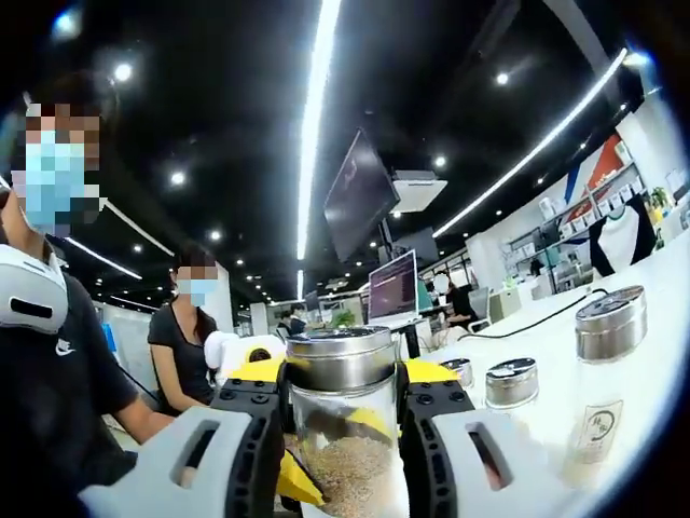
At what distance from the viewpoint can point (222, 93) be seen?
1.621m

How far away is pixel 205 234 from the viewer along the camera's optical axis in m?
4.080

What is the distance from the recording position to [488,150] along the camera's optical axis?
116.50 inches

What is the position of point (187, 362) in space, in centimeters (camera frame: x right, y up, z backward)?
(-53.3, -35.5, -59.1)

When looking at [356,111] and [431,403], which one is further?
[356,111]

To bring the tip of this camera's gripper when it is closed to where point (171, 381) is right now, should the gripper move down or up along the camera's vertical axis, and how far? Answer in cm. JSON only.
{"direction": "down", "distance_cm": 34.3}

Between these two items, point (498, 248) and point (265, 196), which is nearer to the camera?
point (265, 196)

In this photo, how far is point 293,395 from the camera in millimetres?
91

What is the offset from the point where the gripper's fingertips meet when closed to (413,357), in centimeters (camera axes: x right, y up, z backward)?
(28.2, -35.3, -71.9)

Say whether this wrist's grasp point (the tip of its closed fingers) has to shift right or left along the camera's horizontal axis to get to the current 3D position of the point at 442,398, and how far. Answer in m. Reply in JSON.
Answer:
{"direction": "right", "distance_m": 0.025}

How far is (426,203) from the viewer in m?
3.499

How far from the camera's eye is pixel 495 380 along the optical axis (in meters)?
0.120

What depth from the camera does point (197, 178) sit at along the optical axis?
2.693 m

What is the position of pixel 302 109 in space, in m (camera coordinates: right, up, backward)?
(-0.439, 1.647, -2.105)

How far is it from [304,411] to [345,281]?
6.474m

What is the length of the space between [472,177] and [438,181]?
1418mm

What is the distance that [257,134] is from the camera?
2.298 m

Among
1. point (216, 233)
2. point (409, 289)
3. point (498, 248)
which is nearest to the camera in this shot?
point (409, 289)

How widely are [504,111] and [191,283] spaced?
12.660ft

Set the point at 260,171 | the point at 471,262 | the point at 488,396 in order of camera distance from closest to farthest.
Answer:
1. the point at 488,396
2. the point at 260,171
3. the point at 471,262

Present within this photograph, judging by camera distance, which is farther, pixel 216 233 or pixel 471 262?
pixel 471 262

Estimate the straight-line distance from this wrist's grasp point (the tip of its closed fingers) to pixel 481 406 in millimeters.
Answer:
234

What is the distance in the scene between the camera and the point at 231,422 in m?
0.049

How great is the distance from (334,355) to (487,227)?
641.6 centimetres

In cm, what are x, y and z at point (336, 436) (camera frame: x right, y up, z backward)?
(-0.2, -7.6, -7.6)

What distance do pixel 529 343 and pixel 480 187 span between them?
467.6 centimetres

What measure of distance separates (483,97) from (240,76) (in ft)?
9.358
